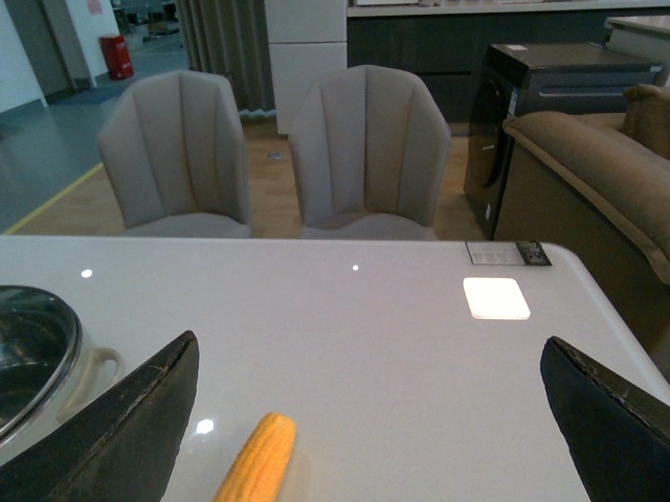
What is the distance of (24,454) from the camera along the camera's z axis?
6.3 centimetres

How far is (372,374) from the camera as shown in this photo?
0.53 meters

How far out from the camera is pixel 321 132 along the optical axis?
1.23 metres

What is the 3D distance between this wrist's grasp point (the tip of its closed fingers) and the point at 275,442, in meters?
0.33

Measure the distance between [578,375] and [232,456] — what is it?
0.41m

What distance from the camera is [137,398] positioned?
0.245 ft

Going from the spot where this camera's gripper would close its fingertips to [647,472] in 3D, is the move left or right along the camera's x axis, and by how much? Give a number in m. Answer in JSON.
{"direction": "right", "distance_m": 0.046}

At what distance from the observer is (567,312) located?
0.63m

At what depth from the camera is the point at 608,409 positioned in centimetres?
7.8

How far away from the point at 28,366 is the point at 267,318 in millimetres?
293

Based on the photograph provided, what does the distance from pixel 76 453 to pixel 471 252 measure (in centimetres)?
75.0

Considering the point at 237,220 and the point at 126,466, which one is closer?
the point at 126,466

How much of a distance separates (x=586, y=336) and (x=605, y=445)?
596 mm

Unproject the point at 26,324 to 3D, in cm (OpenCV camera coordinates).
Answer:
(-33.0, 7.4, 44.1)

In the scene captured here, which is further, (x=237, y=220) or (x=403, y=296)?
(x=237, y=220)

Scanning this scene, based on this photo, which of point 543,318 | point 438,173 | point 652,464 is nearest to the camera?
point 652,464

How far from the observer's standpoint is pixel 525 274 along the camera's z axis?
27.79 inches

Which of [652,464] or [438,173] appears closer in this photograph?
[652,464]

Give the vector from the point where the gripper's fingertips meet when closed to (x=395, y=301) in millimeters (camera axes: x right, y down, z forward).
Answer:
(86, 49, 553)

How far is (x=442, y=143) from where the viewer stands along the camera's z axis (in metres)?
1.15

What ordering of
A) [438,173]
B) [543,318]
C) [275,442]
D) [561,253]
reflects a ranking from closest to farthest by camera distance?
[275,442], [543,318], [561,253], [438,173]

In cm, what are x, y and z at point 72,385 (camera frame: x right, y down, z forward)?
(-23.2, 11.5, 36.5)

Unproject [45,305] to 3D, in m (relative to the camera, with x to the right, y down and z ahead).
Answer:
(-0.304, 0.052, 0.433)

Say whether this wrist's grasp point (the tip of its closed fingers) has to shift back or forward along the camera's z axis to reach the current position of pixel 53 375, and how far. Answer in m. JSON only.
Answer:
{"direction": "forward", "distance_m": 0.255}

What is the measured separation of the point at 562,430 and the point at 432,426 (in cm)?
40.4

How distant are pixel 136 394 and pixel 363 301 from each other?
1.924 ft

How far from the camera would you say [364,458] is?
42.5cm
